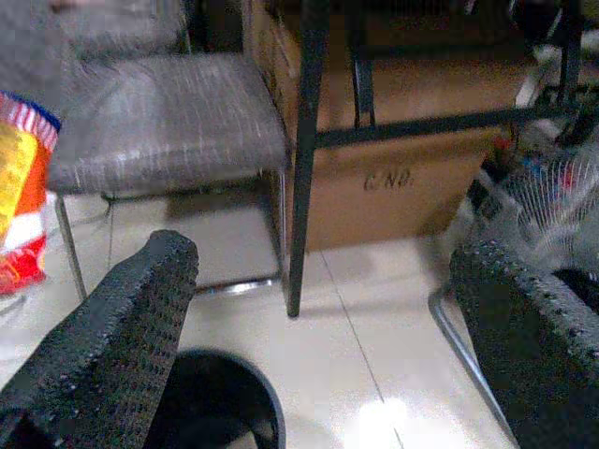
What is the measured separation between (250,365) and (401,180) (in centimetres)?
58.0

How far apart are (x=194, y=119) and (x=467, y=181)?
0.715 m

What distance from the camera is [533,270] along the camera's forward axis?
0.078 m

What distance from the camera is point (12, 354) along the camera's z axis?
837mm

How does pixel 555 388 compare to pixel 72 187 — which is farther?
pixel 72 187

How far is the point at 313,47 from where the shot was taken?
49.8 centimetres

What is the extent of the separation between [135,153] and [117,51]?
548 millimetres

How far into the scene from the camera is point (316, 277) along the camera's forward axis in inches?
40.43

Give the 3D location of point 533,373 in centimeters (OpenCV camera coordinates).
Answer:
(4.3, 2.8, 7.0)

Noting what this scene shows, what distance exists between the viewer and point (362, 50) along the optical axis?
0.591 metres

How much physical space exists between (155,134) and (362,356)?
660mm

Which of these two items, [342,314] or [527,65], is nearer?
[527,65]

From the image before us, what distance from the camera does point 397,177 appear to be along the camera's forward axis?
92.5cm

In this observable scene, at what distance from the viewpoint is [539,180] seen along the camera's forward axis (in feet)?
2.357

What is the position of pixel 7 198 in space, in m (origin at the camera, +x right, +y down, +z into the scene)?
(-0.192, -0.015, 0.245)

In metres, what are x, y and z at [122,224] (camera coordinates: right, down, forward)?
(-0.529, 0.006, 1.108)

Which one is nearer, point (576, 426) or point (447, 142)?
point (576, 426)

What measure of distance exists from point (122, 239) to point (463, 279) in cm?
111.7

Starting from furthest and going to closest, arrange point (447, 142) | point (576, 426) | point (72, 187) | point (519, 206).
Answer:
point (447, 142) → point (519, 206) → point (72, 187) → point (576, 426)

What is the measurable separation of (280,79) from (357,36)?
0.242 m

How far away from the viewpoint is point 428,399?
32.52 inches

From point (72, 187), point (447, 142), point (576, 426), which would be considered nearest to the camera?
point (576, 426)

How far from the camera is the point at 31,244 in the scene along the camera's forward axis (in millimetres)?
257
